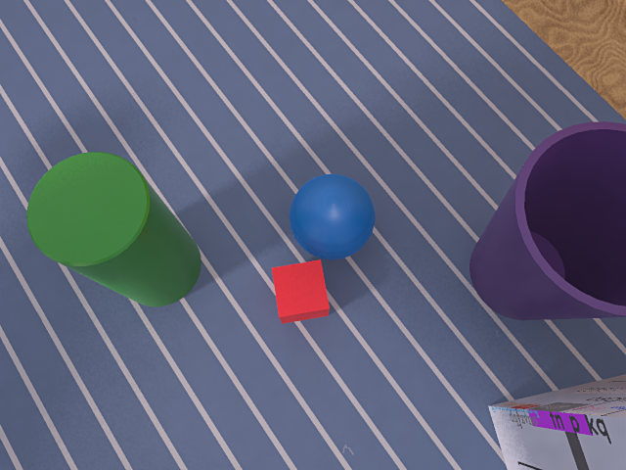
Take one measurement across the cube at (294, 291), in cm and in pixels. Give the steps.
Actual span: about 2.1 cm
Edges: (276, 295), (324, 287)
Span in the image = sqrt((324 - 276)^2 + (295 - 287)^2) = 49 px
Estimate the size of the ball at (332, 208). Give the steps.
Actual span: about 3.8 cm
Edges: (332, 174), (332, 259)
Span in the image = 259 - 174 = 85 px
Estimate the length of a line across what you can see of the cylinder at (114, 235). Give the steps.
Actual span: about 4.1 cm
Edges: (92, 279), (144, 177)
Span in the image = sqrt((144 - 92)^2 + (279 - 177)^2) = 114 px
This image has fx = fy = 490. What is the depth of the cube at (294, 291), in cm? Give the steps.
Distance from the camera = focal length * actual span / span in the image = 490 * 2.1 / 49 = 21.0 cm
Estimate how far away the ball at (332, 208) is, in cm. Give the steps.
Distance from the camera = focal length * actual span / span in the image = 490 * 3.8 / 85 = 21.9 cm
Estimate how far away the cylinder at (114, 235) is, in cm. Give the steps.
Distance from the camera = focal length * actual span / span in the image = 490 * 4.1 / 114 = 17.6 cm
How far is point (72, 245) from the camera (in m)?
0.161
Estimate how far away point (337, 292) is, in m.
0.240
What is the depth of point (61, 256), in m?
0.160
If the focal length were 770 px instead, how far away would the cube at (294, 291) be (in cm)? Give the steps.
Distance from the camera = focal length * actual span / span in the image = 770 * 2.1 / 49 = 33.0 cm
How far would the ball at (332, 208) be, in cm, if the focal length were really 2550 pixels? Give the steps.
Distance from the camera = focal length * actual span / span in the image = 2550 * 3.8 / 85 = 114.0 cm
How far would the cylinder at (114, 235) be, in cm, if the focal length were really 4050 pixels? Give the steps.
Distance from the camera = focal length * actual span / span in the image = 4050 * 4.1 / 114 = 145.7 cm
